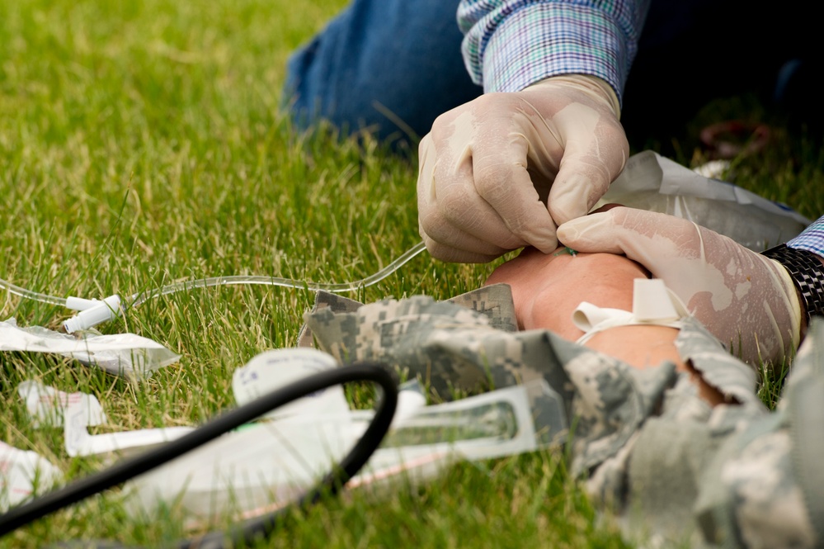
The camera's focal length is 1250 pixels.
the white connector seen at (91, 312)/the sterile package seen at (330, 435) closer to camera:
The sterile package.
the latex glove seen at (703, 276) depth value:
613 millimeters.
